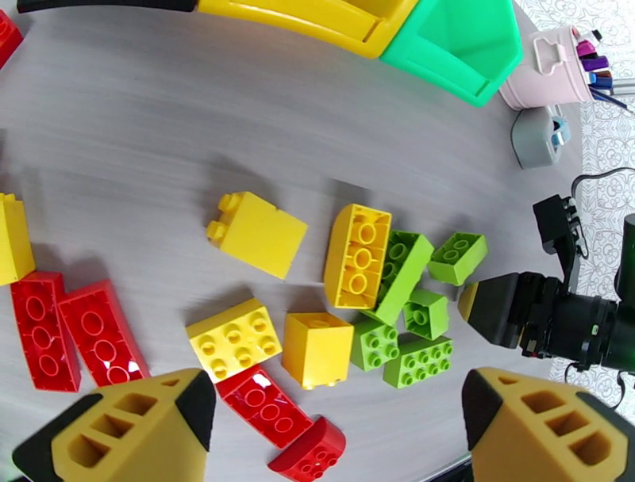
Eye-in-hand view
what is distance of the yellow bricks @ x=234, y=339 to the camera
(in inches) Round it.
7 inches.
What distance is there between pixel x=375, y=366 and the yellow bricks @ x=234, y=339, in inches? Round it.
4 inches.
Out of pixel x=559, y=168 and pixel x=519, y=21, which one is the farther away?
Pixel x=559, y=168.
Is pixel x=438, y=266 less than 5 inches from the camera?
Nope.
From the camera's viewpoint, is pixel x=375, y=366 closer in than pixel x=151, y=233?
Nope.
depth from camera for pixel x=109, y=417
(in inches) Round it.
2 inches.
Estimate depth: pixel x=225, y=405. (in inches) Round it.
7 inches.
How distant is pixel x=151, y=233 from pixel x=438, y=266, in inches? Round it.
8 inches.
